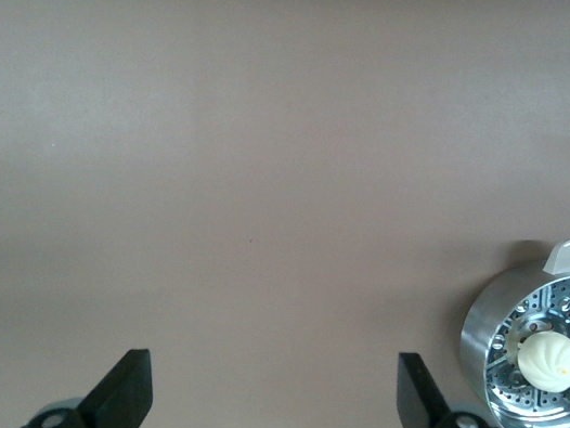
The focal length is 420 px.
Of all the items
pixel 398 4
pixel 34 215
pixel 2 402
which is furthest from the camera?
pixel 2 402

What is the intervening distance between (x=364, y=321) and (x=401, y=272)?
0.08m

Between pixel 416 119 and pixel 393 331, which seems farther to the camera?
pixel 393 331

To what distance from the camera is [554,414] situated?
0.57 meters

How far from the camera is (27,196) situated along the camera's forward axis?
21.92 inches

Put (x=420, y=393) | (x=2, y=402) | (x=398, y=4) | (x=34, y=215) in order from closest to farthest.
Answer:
(x=420, y=393) → (x=398, y=4) → (x=34, y=215) → (x=2, y=402)

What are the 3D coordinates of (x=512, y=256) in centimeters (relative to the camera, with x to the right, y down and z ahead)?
(30.9, 5.8, 55.4)

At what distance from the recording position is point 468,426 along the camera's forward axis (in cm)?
10.0

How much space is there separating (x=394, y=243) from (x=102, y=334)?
41.4 centimetres

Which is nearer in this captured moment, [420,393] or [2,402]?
[420,393]

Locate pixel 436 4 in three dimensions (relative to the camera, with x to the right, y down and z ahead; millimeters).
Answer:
(191, -264, 513)

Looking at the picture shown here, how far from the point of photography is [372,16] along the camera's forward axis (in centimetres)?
51.7

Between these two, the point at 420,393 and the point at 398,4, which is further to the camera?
the point at 398,4

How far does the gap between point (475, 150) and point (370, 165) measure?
0.14 meters

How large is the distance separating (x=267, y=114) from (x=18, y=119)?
0.32 meters

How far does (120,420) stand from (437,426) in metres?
0.09

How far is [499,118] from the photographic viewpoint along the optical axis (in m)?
0.53

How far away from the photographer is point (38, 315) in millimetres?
578

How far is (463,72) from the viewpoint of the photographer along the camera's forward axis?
523 mm

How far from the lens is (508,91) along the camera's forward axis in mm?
525

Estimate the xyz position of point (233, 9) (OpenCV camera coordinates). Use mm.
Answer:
(-63, -254, 519)

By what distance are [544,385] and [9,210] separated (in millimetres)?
739

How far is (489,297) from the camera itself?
532mm
